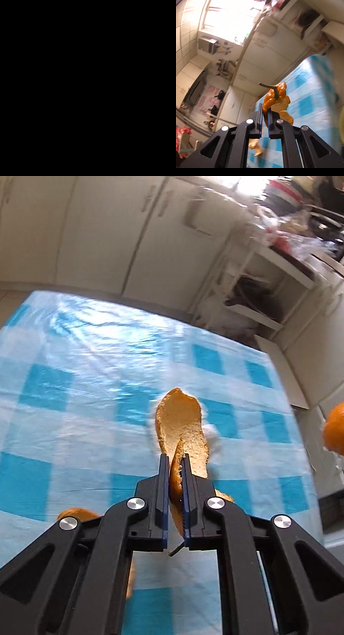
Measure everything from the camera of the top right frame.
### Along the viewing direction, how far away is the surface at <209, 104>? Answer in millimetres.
Around 1655 millimetres.

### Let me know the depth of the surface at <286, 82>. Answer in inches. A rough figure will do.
Around 14 inches.

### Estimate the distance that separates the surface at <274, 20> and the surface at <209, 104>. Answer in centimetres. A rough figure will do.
Around 211 centimetres.

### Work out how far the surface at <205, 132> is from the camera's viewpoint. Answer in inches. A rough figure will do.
Around 49 inches.

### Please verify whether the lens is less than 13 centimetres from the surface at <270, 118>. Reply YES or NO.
YES.

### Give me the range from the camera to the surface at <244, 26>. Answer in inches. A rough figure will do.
Around 49 inches.

